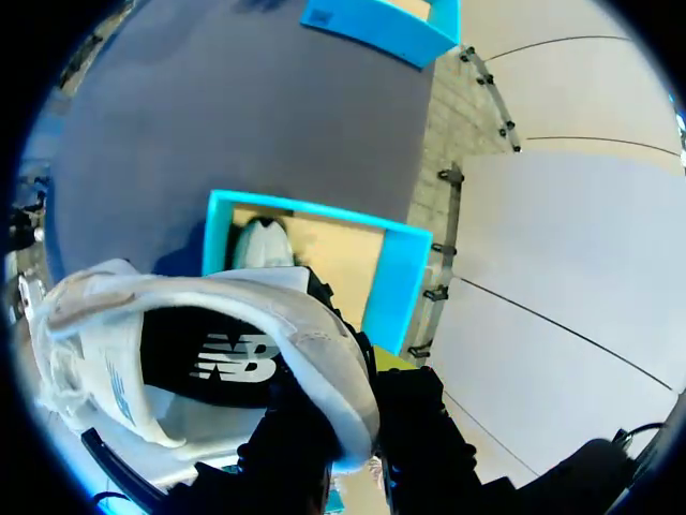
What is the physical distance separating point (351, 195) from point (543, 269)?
1029 millimetres

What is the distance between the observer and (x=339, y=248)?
1.367 ft

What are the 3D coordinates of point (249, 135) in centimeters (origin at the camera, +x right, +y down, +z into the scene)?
(-18.5, -21.8, 30.6)

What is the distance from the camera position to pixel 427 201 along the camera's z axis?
4.548 ft

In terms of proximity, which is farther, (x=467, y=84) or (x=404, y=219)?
(x=467, y=84)

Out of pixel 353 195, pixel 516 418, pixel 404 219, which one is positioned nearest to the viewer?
pixel 353 195

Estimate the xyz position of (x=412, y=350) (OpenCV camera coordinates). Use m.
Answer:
(0.423, 0.678, 1.646)

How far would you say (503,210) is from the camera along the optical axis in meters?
1.064

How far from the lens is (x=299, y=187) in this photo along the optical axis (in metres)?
0.366

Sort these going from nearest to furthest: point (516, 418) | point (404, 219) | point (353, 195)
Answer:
1. point (353, 195)
2. point (404, 219)
3. point (516, 418)

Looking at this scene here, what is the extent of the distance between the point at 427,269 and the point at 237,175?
141.0 cm

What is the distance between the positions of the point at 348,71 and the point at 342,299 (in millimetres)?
471

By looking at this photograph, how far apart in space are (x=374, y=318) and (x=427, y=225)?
1.141 meters

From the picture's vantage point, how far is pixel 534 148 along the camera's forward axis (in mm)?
1366

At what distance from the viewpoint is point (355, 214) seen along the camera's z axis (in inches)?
10.68

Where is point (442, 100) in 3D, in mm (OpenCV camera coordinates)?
(607, -1182, 1233)

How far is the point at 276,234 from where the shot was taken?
0.313m

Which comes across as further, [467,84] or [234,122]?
[467,84]

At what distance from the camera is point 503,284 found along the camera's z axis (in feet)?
3.514

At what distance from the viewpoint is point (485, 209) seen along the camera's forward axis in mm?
1189

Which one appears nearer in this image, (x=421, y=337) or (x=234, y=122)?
(x=234, y=122)

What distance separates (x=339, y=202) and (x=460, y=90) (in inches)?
69.09

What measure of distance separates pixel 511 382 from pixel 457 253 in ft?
2.990
